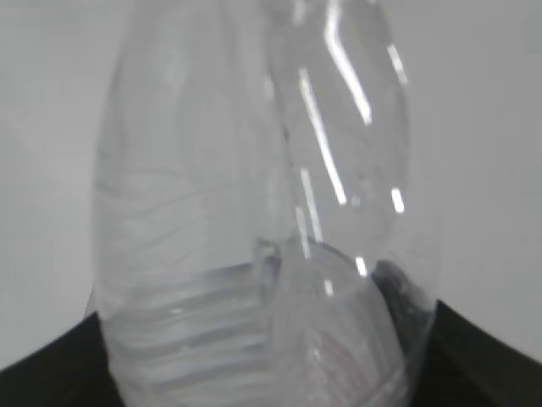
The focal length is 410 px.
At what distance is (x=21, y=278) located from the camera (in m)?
0.422

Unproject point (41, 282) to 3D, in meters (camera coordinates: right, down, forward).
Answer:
(-0.244, 0.100, 0.442)

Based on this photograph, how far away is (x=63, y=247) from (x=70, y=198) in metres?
0.054

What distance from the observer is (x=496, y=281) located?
36.9 centimetres

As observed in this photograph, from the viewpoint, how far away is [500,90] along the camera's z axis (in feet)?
1.197

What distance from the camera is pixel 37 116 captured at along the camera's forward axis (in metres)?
0.442

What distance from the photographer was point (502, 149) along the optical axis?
36.5 cm

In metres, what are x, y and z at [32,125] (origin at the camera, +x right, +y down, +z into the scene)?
(-0.253, -0.065, 0.441)

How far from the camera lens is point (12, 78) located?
426 mm

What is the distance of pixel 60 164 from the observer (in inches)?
18.00

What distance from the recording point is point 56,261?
1.500ft

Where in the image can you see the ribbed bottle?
(254, 213)

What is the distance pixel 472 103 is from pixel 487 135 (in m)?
0.032

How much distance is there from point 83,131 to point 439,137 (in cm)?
37.1

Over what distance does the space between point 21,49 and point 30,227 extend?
184 millimetres
